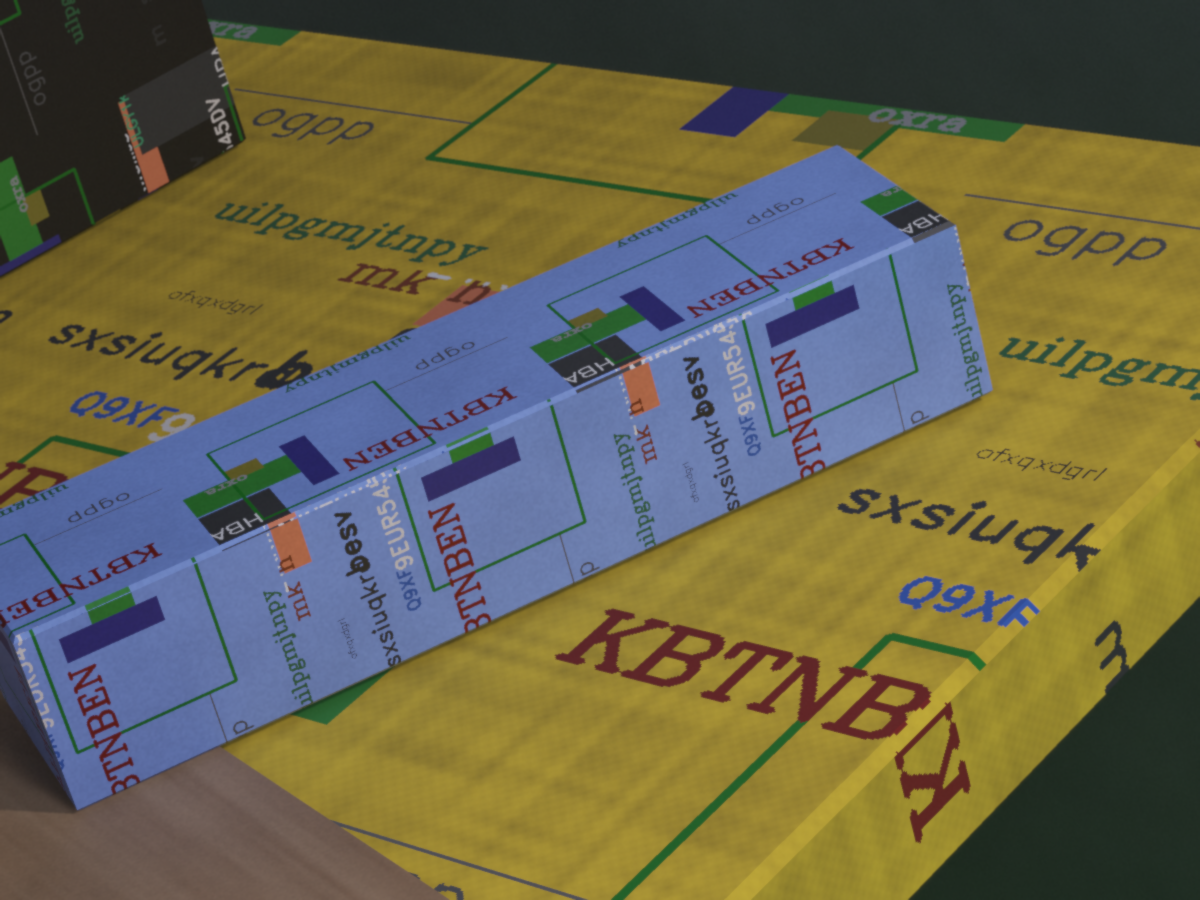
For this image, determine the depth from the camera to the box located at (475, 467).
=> Approximately 0.65 m.
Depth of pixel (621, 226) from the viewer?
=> It's 0.78 m away.
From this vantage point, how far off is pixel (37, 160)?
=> Roughly 0.83 m from the viewpoint.
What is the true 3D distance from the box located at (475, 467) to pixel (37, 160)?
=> About 0.21 m.
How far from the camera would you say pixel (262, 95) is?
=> 0.88 m or so.
